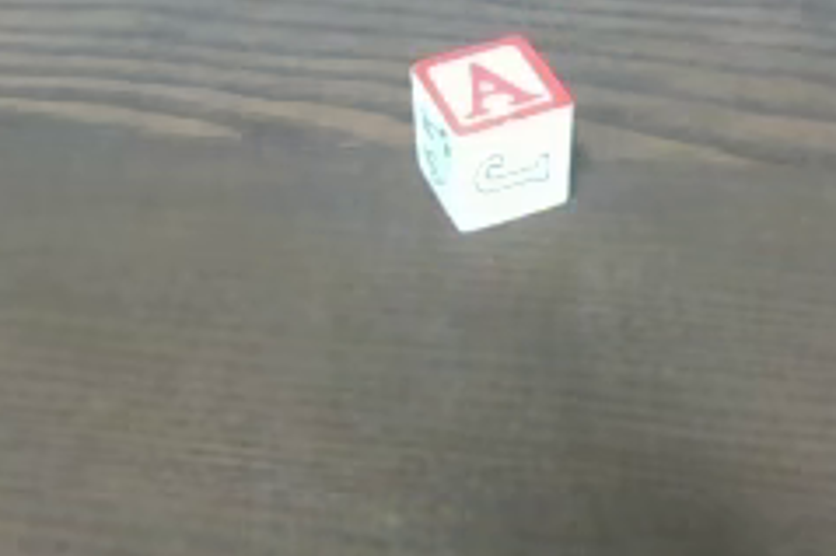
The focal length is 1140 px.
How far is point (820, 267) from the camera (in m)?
0.268
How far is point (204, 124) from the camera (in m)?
0.302
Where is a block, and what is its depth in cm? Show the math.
Location: (491, 103)
Edge pixels: (475, 48), (517, 218)
Size in the image = sqrt((517 - 475)^2 + (218 - 48)^2) = 175 px
Physical size ≈ 4.1 cm
Depth = focal length * physical size / size in the image = 1140 * 4.1 / 175 = 26.7 cm
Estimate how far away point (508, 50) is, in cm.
26.9
